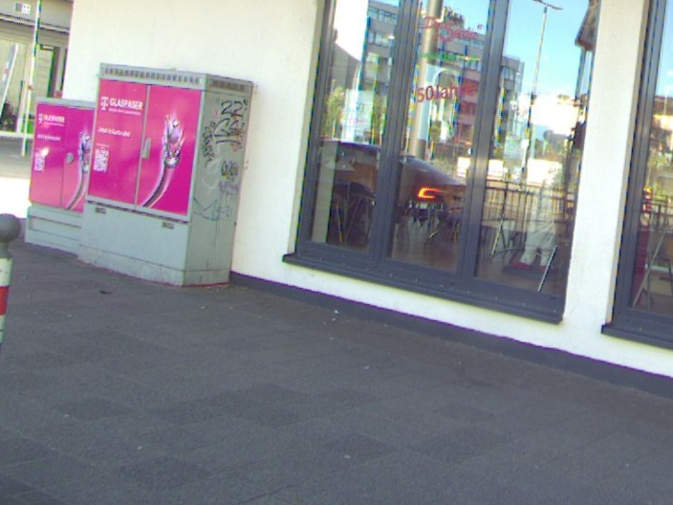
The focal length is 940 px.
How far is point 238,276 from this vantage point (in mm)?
8615

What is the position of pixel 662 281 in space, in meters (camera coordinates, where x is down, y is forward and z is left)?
(0.22, 6.53, -2.32)

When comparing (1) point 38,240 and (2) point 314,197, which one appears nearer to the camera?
(2) point 314,197

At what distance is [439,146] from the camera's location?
1336 cm

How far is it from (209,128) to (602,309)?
3.71 metres

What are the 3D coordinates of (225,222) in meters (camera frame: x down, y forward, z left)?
(-0.26, 8.54, 0.91)

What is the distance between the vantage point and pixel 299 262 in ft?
26.8

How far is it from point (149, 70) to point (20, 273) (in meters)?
2.17

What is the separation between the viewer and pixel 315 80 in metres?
8.11

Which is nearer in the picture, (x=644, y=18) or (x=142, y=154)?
(x=644, y=18)

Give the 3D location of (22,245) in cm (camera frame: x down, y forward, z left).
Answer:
(-9, 1006, 291)

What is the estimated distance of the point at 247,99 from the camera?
8464 mm

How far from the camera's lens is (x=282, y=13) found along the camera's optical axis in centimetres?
833

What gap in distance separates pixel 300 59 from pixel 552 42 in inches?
369

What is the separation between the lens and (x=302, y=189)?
824 centimetres

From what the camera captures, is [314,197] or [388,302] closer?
[388,302]

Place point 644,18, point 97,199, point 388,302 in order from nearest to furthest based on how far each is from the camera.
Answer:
point 644,18 < point 388,302 < point 97,199

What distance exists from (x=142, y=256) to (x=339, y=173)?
187 centimetres

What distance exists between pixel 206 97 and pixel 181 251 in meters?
1.25

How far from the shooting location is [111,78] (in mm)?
8924

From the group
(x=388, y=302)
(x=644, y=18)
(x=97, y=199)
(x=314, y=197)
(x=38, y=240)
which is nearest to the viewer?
(x=644, y=18)

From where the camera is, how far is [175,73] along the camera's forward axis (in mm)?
9217

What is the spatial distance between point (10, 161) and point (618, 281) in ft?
67.6
